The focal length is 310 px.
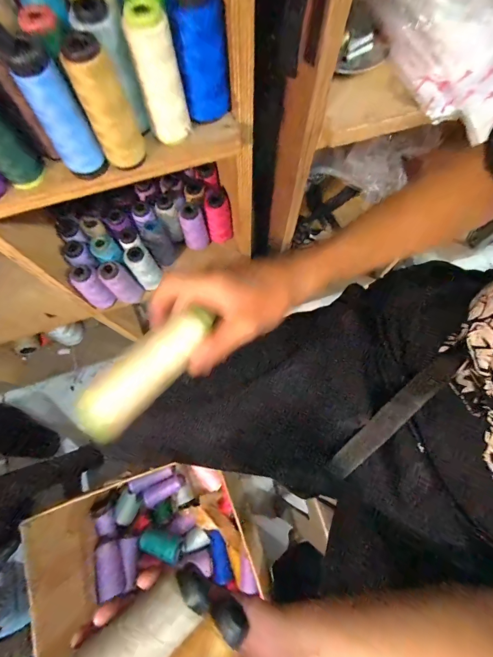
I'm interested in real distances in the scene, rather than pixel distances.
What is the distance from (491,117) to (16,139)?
0.536 meters

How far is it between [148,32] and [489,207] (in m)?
0.334

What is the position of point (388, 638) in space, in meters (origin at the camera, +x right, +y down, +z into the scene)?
(0.117, 0.257, 0.260)

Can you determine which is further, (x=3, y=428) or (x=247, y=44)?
(x=3, y=428)

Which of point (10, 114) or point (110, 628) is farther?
point (10, 114)

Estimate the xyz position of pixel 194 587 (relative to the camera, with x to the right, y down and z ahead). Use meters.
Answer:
(-0.038, 0.191, 0.232)

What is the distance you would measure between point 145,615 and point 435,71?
627 millimetres

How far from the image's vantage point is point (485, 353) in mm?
254

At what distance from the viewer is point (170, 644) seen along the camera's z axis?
212mm

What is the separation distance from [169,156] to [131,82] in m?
0.076

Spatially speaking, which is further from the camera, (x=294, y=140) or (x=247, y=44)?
(x=294, y=140)

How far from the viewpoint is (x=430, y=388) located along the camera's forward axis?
0.963ft

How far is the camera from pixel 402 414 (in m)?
0.301

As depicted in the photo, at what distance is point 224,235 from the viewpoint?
25.58 inches

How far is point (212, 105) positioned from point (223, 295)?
0.246m

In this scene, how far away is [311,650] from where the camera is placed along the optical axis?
24.6cm

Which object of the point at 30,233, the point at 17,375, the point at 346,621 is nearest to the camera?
the point at 346,621

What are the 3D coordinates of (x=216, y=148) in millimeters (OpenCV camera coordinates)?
(-36, -217, 380)

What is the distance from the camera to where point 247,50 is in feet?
1.029

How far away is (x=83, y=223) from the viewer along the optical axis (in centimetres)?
57.5

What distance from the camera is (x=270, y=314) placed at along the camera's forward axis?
257 mm

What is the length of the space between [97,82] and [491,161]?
0.322 metres

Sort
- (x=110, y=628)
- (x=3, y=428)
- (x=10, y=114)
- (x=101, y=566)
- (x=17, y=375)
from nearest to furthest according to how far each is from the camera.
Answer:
(x=110, y=628)
(x=10, y=114)
(x=101, y=566)
(x=17, y=375)
(x=3, y=428)
